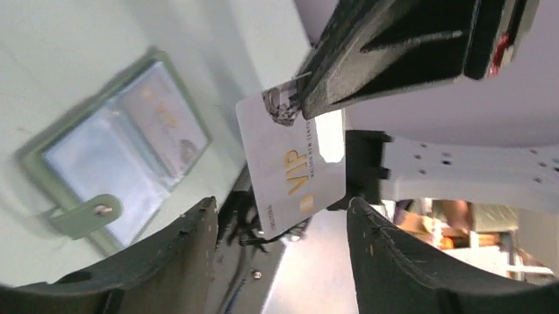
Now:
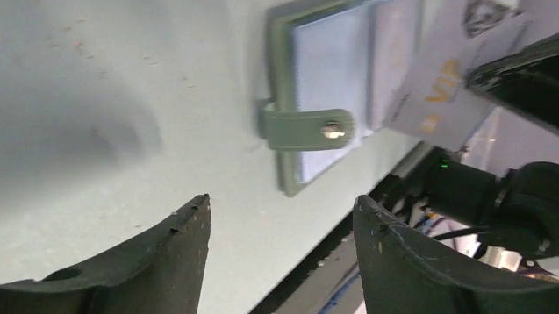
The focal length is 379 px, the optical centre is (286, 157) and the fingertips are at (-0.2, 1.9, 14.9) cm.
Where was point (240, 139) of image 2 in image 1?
[45, 244]
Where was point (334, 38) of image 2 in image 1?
[90, 140]
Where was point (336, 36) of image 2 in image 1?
[91, 138]
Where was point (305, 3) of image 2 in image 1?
[50, 131]
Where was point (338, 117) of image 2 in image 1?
[102, 200]
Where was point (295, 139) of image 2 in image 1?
[86, 226]
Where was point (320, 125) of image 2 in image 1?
[93, 210]
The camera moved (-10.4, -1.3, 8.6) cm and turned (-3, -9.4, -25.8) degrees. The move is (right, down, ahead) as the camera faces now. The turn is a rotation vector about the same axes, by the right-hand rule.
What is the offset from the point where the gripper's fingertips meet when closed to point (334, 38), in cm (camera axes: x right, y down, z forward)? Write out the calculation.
In image 1: (90, 140)
Lens distortion: small
Without the rotation = (90, 140) rotated by (3, 9.4, 25.8) degrees = (189, 56)
Disparity in x = 189 - 334 = -145 px
Pixels from centre = 189 - 286 = -97 px
Depth = (focal length · move right - pixels from centre · move ahead) / disparity = (379 · (-10.4) - (-97) · 8.6) / (-145) = (-3941.6 - (-834.2)) / (-145) = -3107.4 / (-145) = 21.4 cm
Right of the camera = (x - centre x) · depth / focal length = (334 - 286) · 21.4 / 379 = 2.7 cm
Down from the camera = (y - centre y) · depth / focal length = (38 - 157) · 21.4 / 379 = -6.7 cm
Offset = (right, down, depth) - fingertips = (2.7, -6.7, 21.4) - (-0.2, 1.9, 14.9) = (2.9, -8.6, 6.5) cm
Between the fingers? no
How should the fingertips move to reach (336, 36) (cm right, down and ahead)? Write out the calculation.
In image 1: (91, 138)
Lens distortion: small
Without the rotation = (91, 138) rotated by (3, 9.4, 25.8) degrees = (191, 55)
Disparity in x = 191 - 336 = -145 px
Pixels from centre = 191 - 286 = -95 px
Depth = (focal length · move right - pixels from centre · move ahead) / disparity = (379 · (-10.4) - (-95) · 8.6) / (-145) = (-3941.6 - (-817)) / (-145) = -3124.6 / (-145) = 21.5 cm
Right of the camera = (x - centre x) · depth / focal length = (336 - 286) · 21.5 / 379 = 2.8 cm
Down from the camera = (y - centre y) · depth / focal length = (36 - 157) · 21.5 / 379 = -6.9 cm
Offset = (right, down, depth) - fingertips = (2.8, -6.9, 21.5) - (-0.2, 1.9, 14.9) = (3.0, -8.8, 6.6) cm
Between the fingers? no
